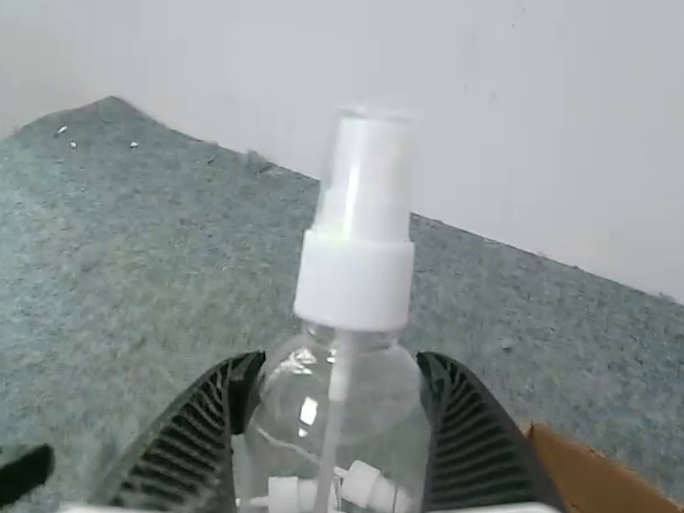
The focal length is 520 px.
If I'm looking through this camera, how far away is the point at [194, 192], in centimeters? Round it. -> 58
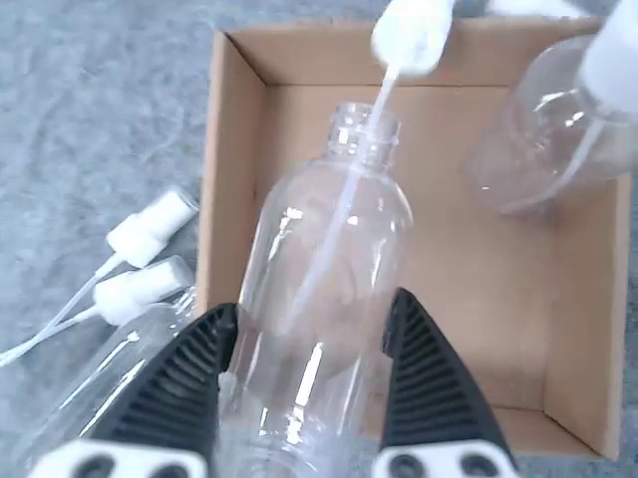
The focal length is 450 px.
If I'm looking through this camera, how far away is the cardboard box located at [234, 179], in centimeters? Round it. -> 22
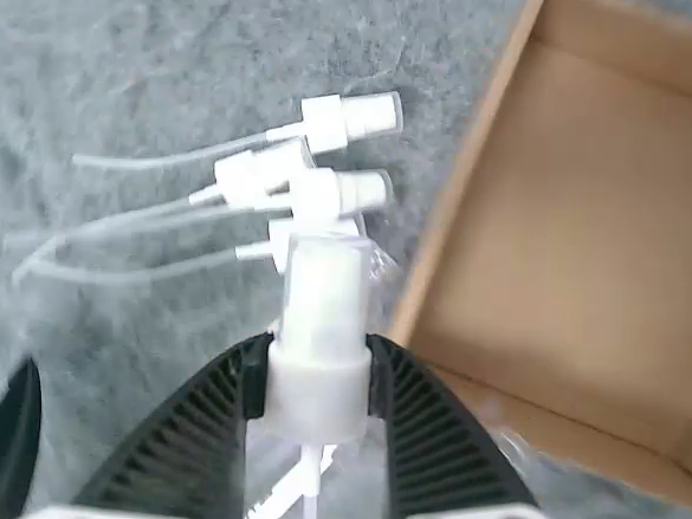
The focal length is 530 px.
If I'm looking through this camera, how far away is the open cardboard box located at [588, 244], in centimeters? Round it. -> 27
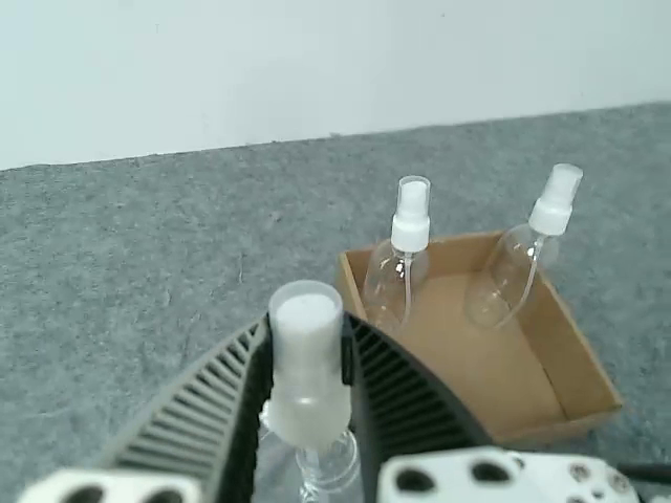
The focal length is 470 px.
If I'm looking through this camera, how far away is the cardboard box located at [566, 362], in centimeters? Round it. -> 32
